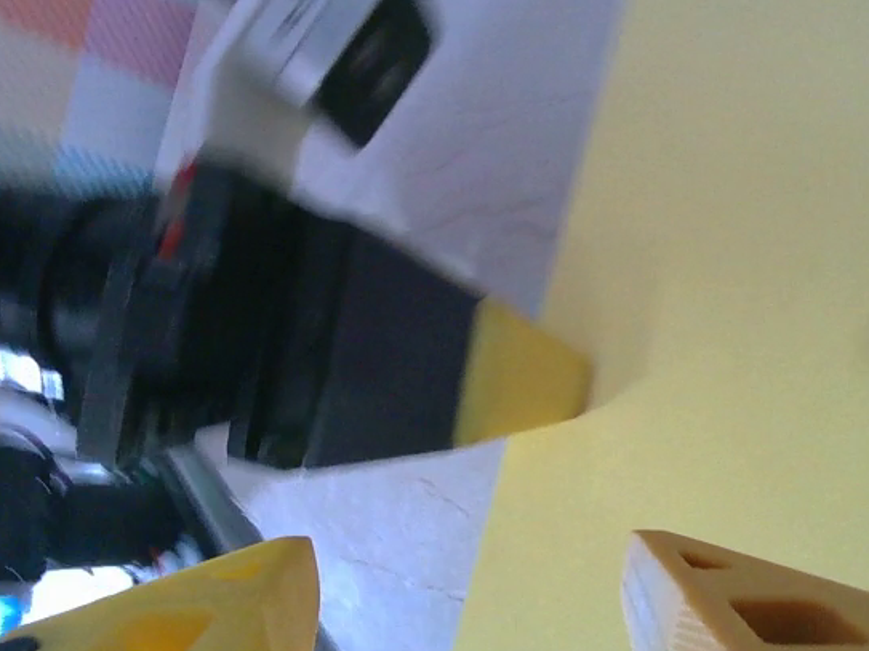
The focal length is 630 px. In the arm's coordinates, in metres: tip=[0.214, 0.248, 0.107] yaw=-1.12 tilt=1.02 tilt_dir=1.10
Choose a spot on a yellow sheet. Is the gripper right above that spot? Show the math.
Yellow sheet: pixel (765, 285)
Where the gripper would land: (739, 544)
Error right in the picture: about 0.016 m
Error up in the picture: about 0.066 m
Picture right, in the arm's axes = (cos(yaw), sin(yaw)) = (cos(-1.12), sin(-1.12)) = (0.436, -0.900)
Picture up, in the arm's axes = (-sin(yaw), cos(yaw)) = (0.900, 0.436)
Move = error right * picture right + error up * picture up = 0.016 * (0.436, -0.900) + 0.066 * (0.900, 0.436) = (0.066, 0.014) m
Goal = tip + move = (0.214, 0.248) + (0.066, 0.014) = (0.280, 0.262) m
Length of the move = sqrt(0.066^2 + 0.014^2) = 0.067 m
Lined up (within 0.02 m)? 0.067 >= 0.02, so no
